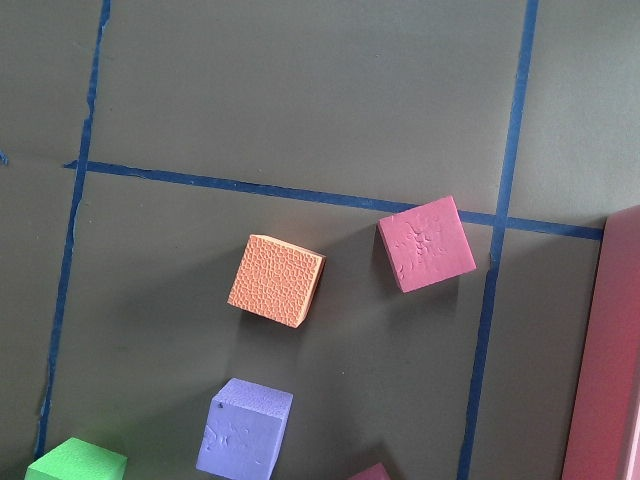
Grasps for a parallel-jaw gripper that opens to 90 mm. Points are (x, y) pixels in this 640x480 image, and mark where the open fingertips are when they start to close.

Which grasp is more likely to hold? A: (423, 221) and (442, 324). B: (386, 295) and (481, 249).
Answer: B

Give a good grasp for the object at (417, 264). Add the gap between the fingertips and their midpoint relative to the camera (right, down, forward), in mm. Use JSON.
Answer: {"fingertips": [[376, 259], [469, 229]], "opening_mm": 82, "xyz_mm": [86, 5, 391]}

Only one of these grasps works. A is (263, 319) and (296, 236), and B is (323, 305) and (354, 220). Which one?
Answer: A

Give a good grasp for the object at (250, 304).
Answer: [[236, 262], [326, 294]]

